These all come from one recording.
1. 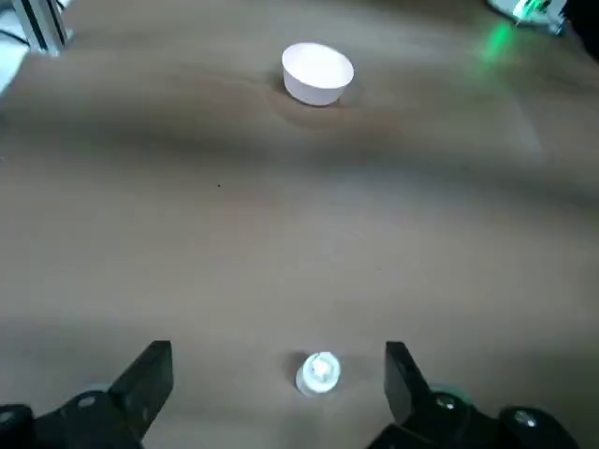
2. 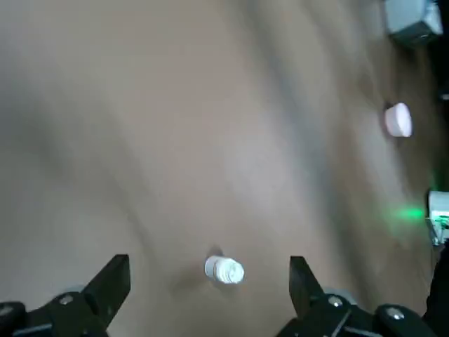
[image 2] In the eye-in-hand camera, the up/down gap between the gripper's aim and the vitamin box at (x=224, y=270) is 4.4 inches down.
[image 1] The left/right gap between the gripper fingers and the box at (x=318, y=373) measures 0.8 inches to the right.
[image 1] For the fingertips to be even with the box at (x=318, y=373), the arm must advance 6.1 inches.
